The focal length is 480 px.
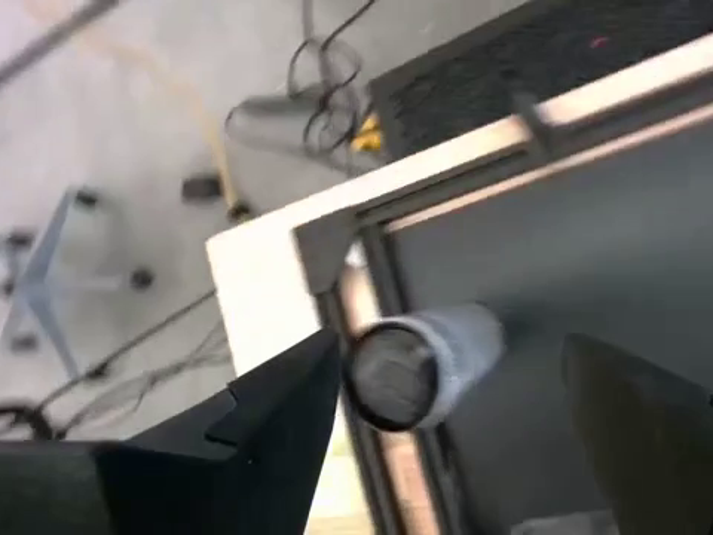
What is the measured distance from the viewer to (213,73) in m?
1.607

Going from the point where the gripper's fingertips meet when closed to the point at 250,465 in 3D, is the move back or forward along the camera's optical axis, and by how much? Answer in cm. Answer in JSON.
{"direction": "back", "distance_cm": 4.4}

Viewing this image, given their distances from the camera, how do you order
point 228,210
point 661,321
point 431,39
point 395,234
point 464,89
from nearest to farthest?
1. point 661,321
2. point 395,234
3. point 464,89
4. point 431,39
5. point 228,210

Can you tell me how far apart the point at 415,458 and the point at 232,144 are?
4.459 ft

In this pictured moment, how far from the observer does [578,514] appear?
1.088ft

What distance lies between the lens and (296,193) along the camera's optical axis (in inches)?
56.81

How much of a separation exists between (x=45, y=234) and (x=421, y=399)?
1.893 metres

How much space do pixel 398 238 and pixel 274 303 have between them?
0.446 feet

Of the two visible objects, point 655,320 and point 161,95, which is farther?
point 161,95

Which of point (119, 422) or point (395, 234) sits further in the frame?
point (119, 422)

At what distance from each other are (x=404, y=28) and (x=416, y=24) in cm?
3.5

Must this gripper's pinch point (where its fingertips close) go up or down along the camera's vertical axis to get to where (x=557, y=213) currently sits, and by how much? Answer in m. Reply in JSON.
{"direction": "up", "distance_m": 0.061}

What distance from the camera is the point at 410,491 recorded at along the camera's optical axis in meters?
0.389

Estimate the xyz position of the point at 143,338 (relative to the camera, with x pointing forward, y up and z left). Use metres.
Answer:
(1.712, -0.240, 0.716)

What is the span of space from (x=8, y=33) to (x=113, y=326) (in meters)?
1.312

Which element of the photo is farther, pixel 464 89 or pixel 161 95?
pixel 161 95

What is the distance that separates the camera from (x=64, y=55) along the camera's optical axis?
1.943 metres

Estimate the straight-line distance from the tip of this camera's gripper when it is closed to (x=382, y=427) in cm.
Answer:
14.2

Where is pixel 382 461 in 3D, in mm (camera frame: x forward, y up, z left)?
(392, -159, -22)

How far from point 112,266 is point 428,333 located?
1.803m

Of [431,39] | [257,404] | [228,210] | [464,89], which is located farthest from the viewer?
[228,210]

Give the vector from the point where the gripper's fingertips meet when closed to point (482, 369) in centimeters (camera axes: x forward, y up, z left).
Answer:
(18.1, -4.2, -5.5)

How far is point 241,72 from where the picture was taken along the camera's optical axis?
1.553 metres

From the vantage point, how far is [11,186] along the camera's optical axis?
2.077 metres

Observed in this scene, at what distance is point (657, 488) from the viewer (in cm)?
6.8

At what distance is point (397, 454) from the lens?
394 millimetres

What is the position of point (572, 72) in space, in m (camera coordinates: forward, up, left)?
(0.589, 0.250, -0.276)
